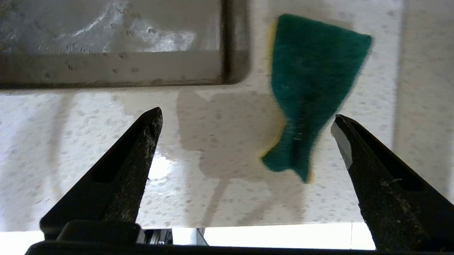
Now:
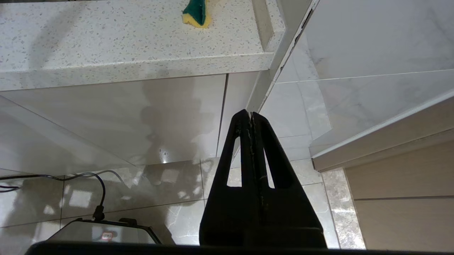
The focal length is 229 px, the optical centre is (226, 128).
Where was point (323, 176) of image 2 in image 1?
hidden
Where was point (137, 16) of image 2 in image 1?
[167, 135]
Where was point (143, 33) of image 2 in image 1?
[178, 169]
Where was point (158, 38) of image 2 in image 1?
[203, 180]
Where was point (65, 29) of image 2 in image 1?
[48, 164]
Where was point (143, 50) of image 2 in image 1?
[180, 204]
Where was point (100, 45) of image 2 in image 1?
hidden
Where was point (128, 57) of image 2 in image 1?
[156, 217]
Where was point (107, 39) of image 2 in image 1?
hidden
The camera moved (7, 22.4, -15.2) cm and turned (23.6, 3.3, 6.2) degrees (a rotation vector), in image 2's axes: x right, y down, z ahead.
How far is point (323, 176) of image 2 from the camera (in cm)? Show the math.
In image 1: hidden, so can't triangulate
Estimated depth ≈ 120.2 cm
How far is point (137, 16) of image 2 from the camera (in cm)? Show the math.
In image 1: (167, 135)
Lens distortion: small
Without the rotation = (167, 135) rotated by (-23.6, -3.3, -6.2) degrees = (152, 246)
Shift in y = 246 - 16 = 230 px
Pixels from centre = 246 - 128 = 118 px
Depth = (focal length × move down - pixels from centre × move ahead) / shift = (229 × 22.4 - 118 × (-15.2)) / 230 = (5129.6 - (-1793.6)) / 230 = 6923.2 / 230 = 30.1 cm
